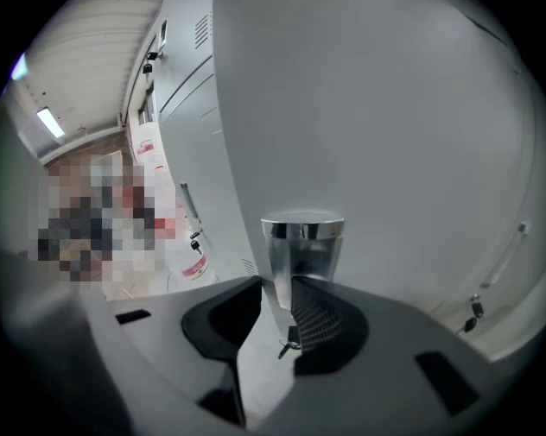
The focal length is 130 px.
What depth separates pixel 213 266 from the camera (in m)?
0.43

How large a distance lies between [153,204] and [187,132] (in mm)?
1330

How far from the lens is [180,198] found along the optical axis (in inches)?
12.35

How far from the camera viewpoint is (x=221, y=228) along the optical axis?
10.32 inches

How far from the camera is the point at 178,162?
0.782 ft

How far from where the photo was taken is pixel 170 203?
1108mm

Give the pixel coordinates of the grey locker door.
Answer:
[384,127]

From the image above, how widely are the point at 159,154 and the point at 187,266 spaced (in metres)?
1.16

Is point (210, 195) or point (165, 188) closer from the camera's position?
point (210, 195)

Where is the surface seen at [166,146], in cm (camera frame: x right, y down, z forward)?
(-25.8, -17.0, 23.7)

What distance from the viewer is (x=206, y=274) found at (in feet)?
2.69

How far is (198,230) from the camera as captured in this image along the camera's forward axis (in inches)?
13.47

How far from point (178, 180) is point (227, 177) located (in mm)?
194

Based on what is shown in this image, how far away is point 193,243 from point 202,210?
0.404 ft

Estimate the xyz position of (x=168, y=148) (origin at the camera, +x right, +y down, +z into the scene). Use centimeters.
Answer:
(-24.5, -16.0, 23.6)

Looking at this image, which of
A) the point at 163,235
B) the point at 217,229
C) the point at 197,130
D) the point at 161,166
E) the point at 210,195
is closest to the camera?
the point at 197,130

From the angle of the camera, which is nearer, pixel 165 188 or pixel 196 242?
pixel 196 242

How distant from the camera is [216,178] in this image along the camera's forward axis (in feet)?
0.64
